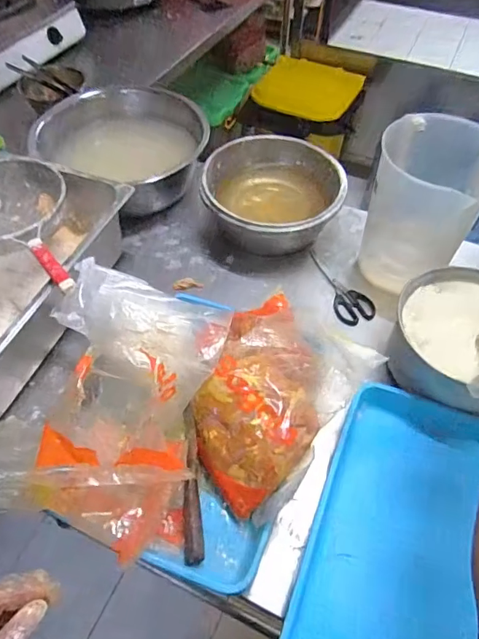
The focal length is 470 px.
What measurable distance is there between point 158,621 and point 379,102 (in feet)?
7.00

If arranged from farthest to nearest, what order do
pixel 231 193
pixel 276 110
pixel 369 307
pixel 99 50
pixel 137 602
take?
pixel 276 110 > pixel 99 50 > pixel 137 602 > pixel 231 193 > pixel 369 307

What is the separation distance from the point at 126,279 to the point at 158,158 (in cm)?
51.0

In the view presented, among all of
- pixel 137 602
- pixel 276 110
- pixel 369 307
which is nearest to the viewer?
pixel 369 307

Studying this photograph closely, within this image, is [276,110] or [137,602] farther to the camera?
[276,110]

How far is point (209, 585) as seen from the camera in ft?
1.93

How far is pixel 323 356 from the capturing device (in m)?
0.69

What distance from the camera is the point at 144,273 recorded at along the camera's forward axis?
3.008 feet

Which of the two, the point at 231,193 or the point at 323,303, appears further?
the point at 231,193

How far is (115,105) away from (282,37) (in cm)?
137.1

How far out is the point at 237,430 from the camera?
64.3 cm

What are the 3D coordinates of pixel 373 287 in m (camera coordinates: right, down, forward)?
(0.267, -0.064, 0.926)

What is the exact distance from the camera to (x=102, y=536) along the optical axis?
55.9cm

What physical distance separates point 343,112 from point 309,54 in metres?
0.42

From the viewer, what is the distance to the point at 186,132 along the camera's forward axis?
3.507 feet

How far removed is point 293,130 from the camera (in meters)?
1.92

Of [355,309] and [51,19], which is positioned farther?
[51,19]

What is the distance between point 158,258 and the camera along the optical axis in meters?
0.95

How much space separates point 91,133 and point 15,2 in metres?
0.61

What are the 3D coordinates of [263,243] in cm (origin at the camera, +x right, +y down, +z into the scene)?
(5.0, -15.5, 95.3)

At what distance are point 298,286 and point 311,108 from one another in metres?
1.27

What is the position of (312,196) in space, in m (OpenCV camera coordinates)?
(0.156, -0.264, 1.000)

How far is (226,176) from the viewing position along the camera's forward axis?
973mm
